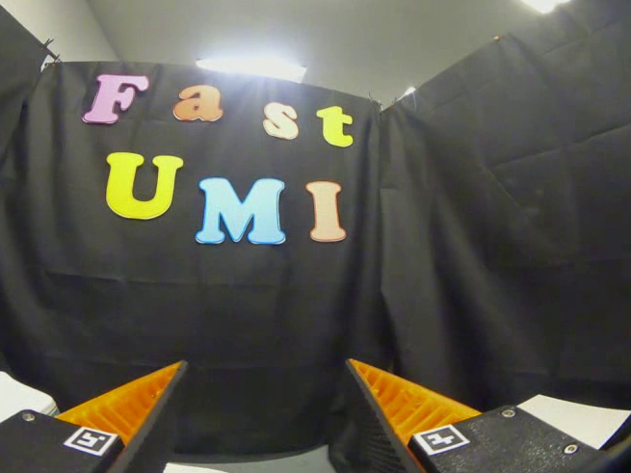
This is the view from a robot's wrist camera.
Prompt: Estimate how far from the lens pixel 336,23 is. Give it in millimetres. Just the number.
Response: 2262

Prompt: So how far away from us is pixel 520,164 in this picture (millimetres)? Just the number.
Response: 776

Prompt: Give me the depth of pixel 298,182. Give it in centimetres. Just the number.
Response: 132.8

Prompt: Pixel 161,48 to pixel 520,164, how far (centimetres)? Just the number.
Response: 345.4

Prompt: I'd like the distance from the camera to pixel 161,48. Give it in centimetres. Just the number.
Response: 248.8

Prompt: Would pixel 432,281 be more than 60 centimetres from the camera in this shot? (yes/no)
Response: Yes.

